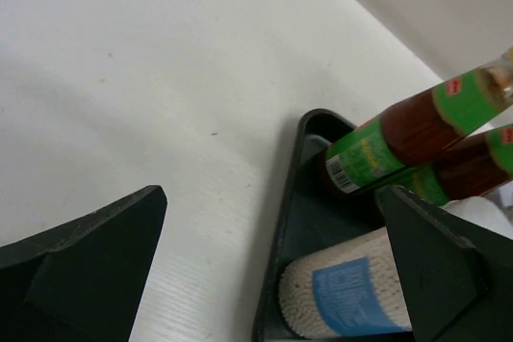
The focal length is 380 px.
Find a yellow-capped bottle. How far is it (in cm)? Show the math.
Pixel: (496, 156)
Opposite edges: (484, 132), (506, 181)
Span in pixels = √((506 - 484)² + (181 - 132)²) = 54 px
Physical span ≈ 4.0 cm
Distance = focal length × physical span / span in pixels = 380 × 4.0 / 54 = 28.1 cm
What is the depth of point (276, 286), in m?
0.27
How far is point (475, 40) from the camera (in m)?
0.57
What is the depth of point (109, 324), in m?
0.10
